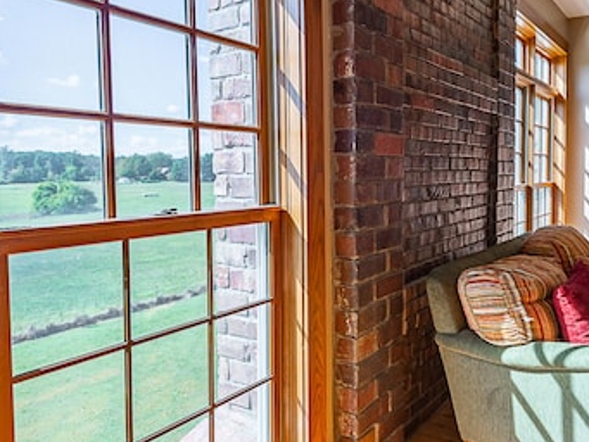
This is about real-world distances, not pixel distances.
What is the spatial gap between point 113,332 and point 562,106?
190 inches

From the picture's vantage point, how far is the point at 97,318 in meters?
1.41

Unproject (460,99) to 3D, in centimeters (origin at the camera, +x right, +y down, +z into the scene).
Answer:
(87, -64, 252)

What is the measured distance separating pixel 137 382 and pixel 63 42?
2.90 feet

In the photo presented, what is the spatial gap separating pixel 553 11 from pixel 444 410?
12.3ft

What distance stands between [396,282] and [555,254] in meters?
1.01

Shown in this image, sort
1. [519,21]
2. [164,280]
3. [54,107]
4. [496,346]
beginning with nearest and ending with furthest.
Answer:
1. [54,107]
2. [164,280]
3. [496,346]
4. [519,21]

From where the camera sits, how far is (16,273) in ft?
4.17

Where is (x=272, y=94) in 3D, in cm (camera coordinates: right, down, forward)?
(-7, -44, 180)

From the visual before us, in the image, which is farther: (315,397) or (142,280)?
(315,397)

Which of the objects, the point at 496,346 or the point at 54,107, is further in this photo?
the point at 496,346

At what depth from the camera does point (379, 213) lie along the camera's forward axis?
1.94m

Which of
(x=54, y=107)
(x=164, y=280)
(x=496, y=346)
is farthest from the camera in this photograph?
(x=496, y=346)

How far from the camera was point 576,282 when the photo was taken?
187 centimetres

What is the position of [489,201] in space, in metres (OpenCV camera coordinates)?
(1.18, -0.12, 2.91)

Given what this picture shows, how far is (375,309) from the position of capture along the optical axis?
1.96 meters

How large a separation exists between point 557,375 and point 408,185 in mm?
969

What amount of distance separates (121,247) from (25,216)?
0.23 metres

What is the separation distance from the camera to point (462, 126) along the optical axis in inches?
101

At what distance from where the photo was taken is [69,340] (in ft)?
4.47

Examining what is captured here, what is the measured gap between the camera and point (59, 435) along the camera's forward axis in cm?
137

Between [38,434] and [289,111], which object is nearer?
[38,434]

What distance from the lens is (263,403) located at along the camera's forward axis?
1.89 m
